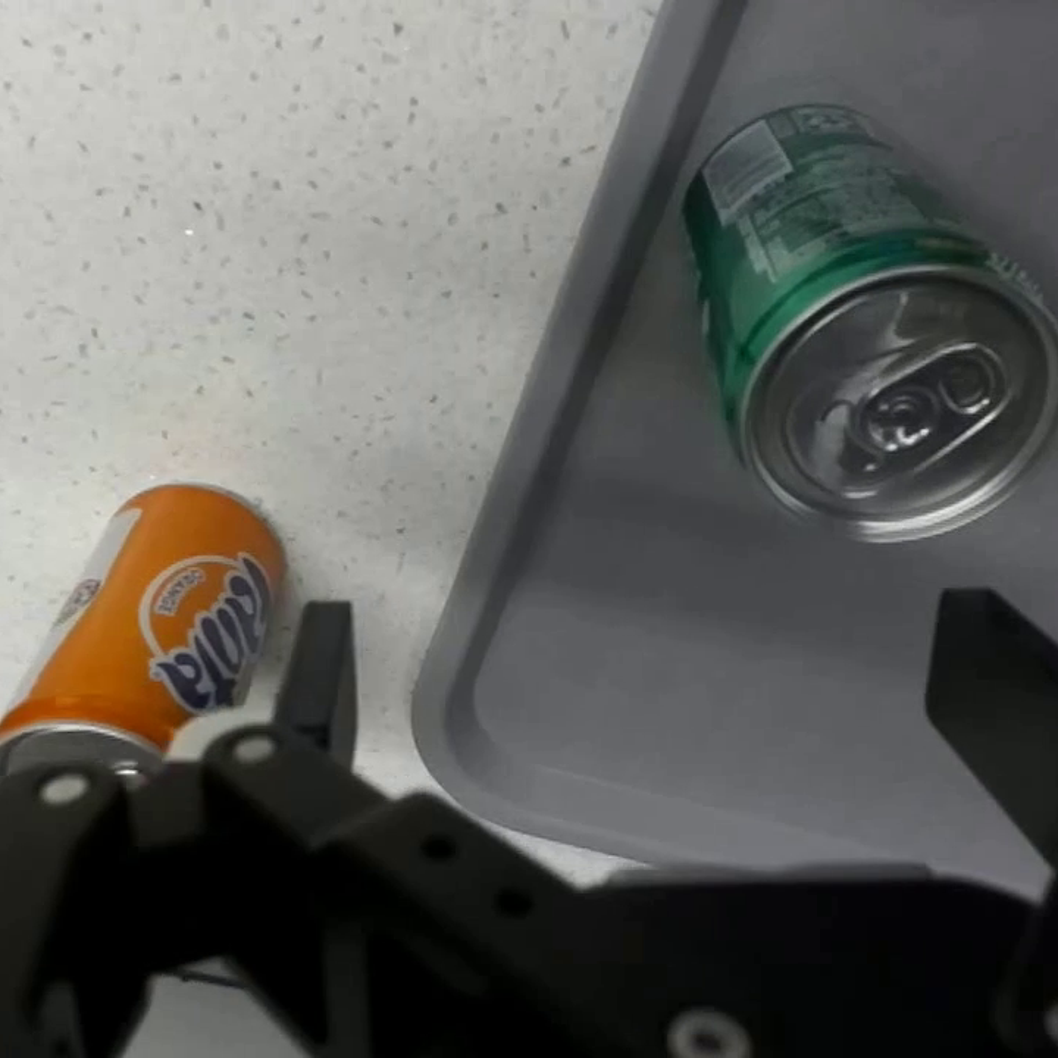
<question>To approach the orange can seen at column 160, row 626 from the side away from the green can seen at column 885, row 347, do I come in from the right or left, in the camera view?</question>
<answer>left</answer>
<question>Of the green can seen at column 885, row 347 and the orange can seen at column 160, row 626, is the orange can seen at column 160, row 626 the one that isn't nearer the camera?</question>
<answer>yes</answer>
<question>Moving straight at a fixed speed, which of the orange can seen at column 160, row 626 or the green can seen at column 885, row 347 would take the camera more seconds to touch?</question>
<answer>the orange can</answer>
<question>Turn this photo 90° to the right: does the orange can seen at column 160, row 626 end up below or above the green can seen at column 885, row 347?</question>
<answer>above</answer>
